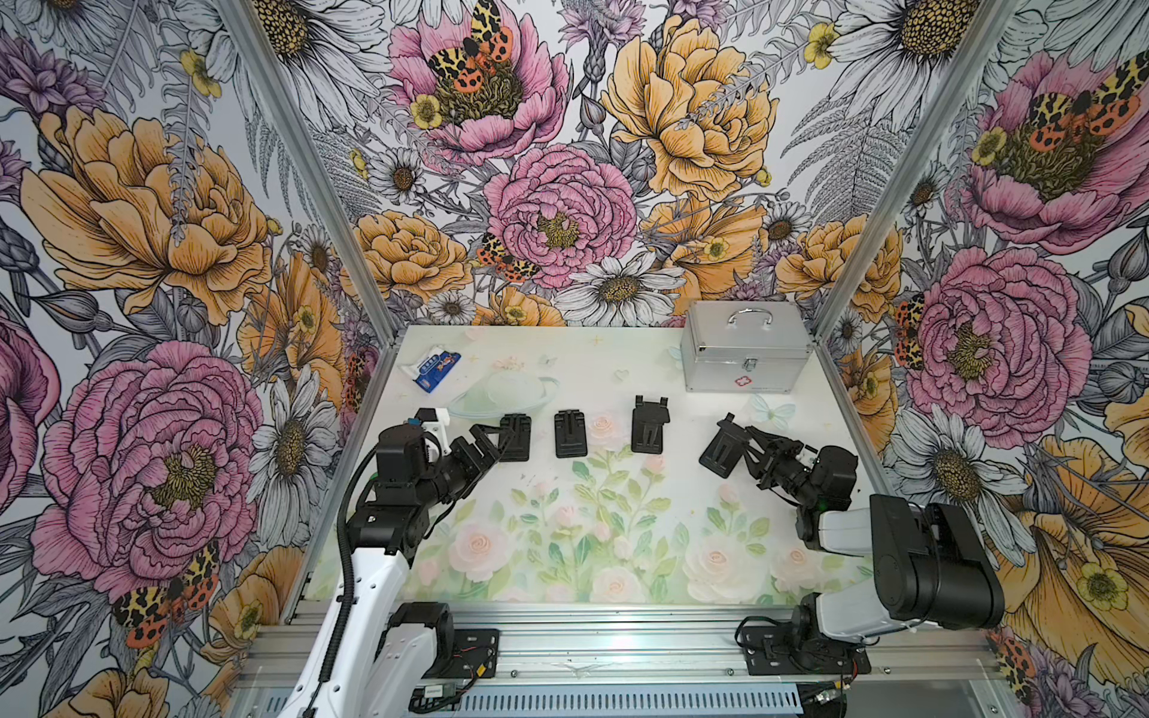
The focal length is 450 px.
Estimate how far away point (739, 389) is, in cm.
109.8
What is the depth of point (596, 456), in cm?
99.9
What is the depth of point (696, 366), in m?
1.04
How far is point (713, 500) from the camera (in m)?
0.94
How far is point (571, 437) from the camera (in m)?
1.01
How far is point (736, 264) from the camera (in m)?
1.12
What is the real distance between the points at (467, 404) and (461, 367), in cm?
11.9
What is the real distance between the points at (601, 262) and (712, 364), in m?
0.36
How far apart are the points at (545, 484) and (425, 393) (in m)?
0.38
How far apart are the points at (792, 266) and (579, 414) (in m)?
0.64
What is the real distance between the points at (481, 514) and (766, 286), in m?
0.89
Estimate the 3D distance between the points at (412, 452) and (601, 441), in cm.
49.9
